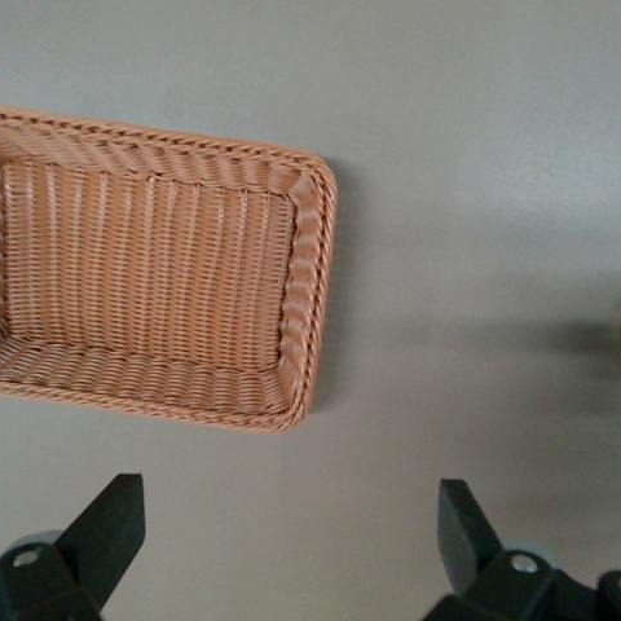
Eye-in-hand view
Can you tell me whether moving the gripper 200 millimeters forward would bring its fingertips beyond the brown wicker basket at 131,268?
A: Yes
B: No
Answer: B
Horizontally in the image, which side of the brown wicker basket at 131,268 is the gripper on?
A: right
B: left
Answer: A
